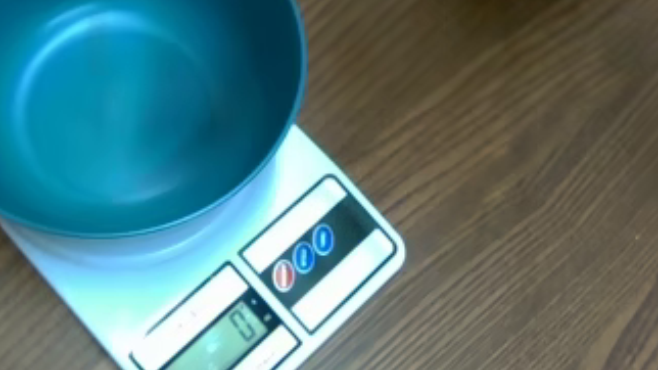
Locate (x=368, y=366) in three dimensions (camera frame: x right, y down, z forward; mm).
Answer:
(20, 95, 348)

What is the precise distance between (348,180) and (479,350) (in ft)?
0.38

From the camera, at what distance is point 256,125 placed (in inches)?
12.76

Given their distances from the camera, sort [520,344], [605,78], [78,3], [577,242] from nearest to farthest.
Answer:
[78,3]
[520,344]
[577,242]
[605,78]

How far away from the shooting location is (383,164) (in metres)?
0.39

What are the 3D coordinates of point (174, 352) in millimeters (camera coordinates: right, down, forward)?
(-74, 81, 310)

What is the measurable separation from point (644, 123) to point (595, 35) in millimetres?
65

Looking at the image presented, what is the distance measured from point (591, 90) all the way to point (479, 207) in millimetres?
114

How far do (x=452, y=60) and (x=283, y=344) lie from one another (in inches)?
8.25

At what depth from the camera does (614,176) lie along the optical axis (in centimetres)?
41.9

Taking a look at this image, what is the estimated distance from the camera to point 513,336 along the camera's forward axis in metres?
0.37

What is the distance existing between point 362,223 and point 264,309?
7.0 cm

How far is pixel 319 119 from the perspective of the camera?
15.53 inches

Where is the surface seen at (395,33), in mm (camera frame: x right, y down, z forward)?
(40, -94, 427)

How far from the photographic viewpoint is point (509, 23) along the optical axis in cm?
44.6

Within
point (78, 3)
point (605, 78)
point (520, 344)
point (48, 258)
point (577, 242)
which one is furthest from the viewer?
point (605, 78)

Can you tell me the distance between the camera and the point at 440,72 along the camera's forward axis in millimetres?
422

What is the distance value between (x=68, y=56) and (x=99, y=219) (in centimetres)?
9.1

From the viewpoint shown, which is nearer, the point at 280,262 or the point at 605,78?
the point at 280,262

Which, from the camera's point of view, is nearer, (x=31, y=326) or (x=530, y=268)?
(x=31, y=326)

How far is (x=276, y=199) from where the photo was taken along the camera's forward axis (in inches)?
13.64

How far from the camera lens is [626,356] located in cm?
37.9

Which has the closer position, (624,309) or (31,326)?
(31,326)
